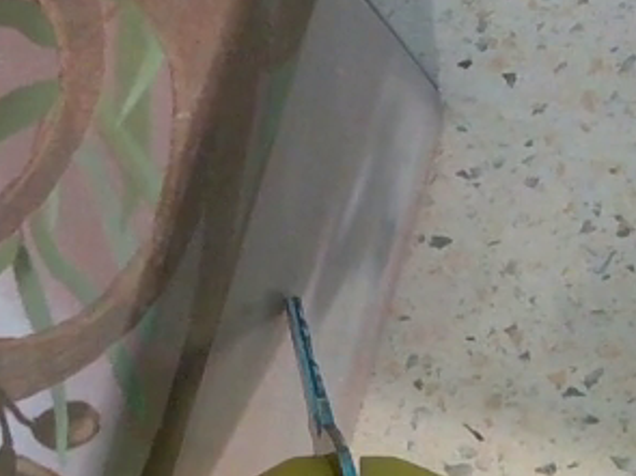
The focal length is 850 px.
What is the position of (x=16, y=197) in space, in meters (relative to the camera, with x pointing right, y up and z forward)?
(-0.027, 0.004, 0.077)

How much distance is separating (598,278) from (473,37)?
0.05 metres

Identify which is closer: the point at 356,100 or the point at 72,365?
the point at 72,365

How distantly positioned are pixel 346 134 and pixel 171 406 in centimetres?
4.1

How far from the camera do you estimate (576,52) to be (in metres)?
0.14

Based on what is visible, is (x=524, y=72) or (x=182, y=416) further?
(x=524, y=72)

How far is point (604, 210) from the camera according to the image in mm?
139

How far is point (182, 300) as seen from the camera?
7.7 cm

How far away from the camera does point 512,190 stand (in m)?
0.14

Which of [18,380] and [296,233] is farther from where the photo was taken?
[296,233]

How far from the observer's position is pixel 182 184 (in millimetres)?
73

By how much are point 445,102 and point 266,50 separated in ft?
0.25

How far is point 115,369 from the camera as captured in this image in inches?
2.88

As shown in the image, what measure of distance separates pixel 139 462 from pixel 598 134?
0.10 meters

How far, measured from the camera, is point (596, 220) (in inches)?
5.50

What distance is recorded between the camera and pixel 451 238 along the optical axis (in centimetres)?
14.8

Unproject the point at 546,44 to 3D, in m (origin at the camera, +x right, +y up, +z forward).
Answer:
(0.040, 0.034, 0.145)

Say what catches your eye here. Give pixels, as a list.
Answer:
- key (315, 388)
